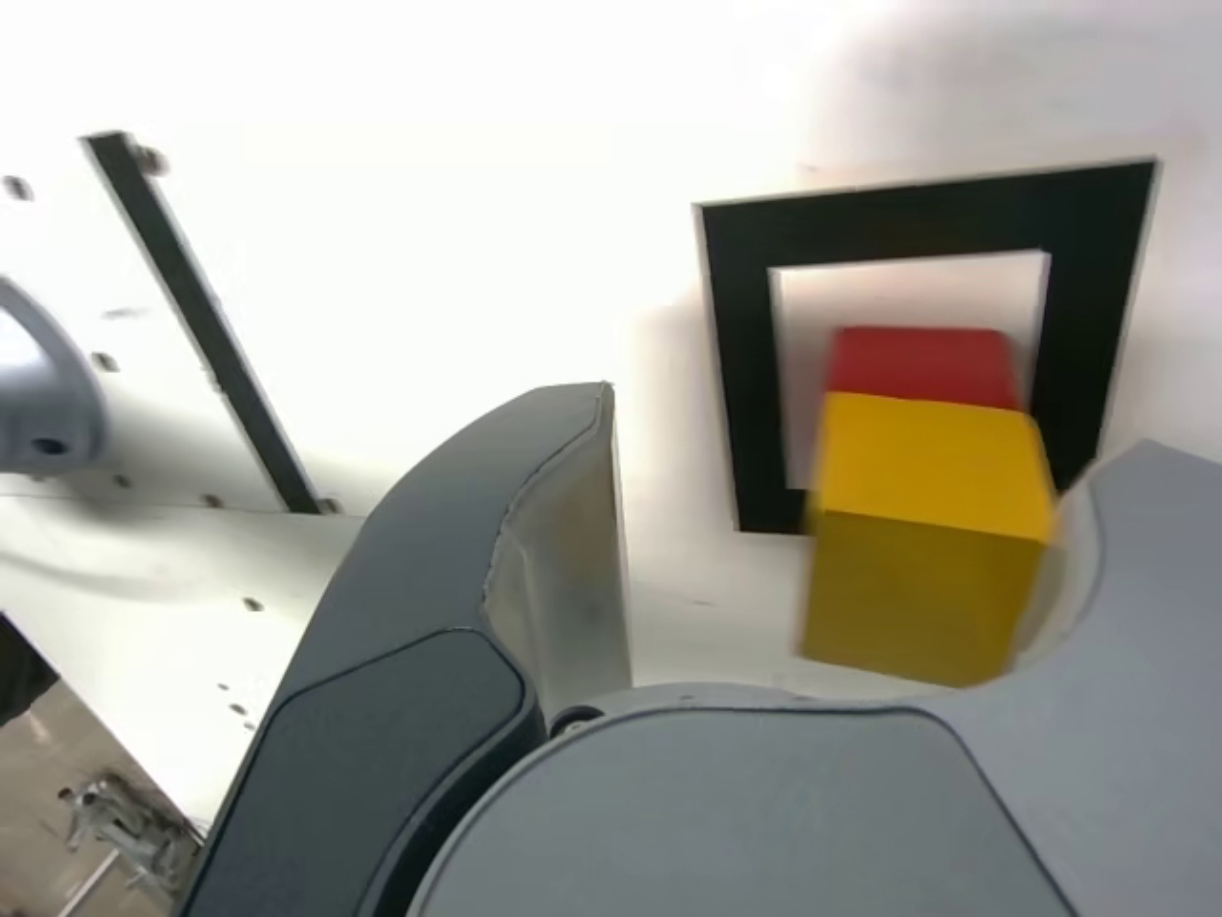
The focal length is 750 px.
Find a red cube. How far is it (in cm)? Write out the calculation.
Pixel: (917, 362)
Endpoints: (828, 352), (1014, 371)
Apparent size = sqrt((1014 - 828)^2 + (371 - 352)^2) = 187 px
True size ≈ 4.1 cm
Distance = focal length * true size / apparent size = 750 * 4.1 / 187 = 16.4 cm
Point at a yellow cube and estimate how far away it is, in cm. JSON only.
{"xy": [925, 554], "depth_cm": 12.9}
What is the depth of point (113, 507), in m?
0.352
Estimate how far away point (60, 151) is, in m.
0.237
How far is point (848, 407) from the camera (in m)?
0.156
